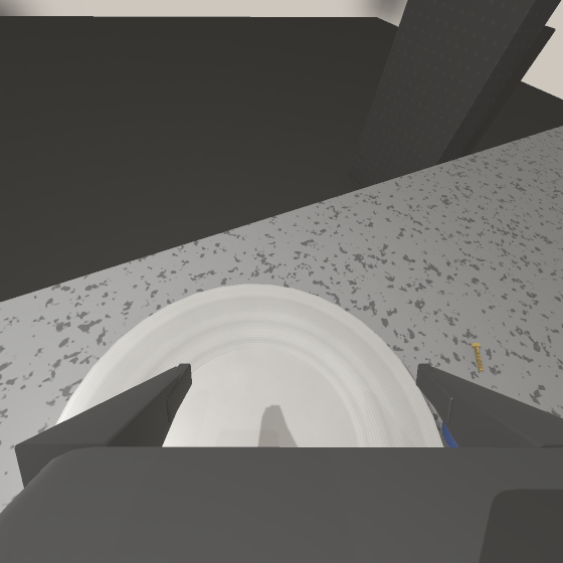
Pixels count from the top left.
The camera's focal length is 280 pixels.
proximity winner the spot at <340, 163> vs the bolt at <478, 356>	The bolt at <478, 356>.
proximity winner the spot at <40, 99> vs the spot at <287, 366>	The spot at <287, 366>.
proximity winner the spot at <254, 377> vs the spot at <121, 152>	The spot at <254, 377>.
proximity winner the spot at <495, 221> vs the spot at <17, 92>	The spot at <495, 221>.
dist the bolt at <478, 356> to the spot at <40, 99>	273.0 centimeters.
